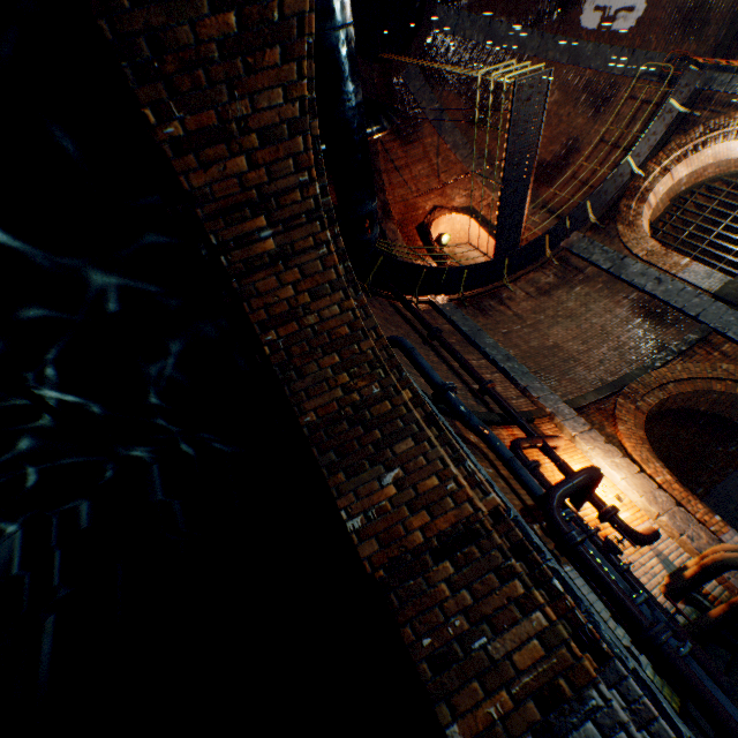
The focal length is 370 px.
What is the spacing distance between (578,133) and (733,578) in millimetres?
14109

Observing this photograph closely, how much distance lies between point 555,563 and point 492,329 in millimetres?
8720

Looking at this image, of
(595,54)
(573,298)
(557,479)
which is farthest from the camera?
(595,54)

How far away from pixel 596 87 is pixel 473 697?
17377 mm

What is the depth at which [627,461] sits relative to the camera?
7484 mm

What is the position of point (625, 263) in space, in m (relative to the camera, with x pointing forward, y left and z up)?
(11.30, -7.86, 3.23)

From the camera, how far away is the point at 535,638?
2.07 m

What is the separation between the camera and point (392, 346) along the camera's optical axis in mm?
6270

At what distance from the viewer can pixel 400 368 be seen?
10.4 feet

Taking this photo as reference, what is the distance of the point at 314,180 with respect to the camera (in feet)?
7.04

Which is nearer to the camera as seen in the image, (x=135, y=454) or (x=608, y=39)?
(x=135, y=454)

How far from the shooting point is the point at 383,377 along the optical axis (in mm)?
2863

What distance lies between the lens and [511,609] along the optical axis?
217 centimetres

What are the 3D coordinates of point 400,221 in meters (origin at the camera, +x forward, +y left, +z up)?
(13.88, -1.19, 5.53)

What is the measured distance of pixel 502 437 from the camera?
6.99 m

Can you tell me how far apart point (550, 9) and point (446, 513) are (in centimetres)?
1747

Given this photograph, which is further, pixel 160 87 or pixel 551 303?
pixel 551 303

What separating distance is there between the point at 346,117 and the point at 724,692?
7.75 metres

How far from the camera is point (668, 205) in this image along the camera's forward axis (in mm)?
13555

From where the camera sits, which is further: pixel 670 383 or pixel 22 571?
pixel 670 383

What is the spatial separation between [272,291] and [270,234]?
0.37 metres

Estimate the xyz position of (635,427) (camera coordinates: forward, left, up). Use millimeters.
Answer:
(8516, -6161, -1344)

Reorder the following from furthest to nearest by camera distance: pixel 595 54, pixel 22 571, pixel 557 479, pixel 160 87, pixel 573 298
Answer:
1. pixel 595 54
2. pixel 573 298
3. pixel 557 479
4. pixel 22 571
5. pixel 160 87
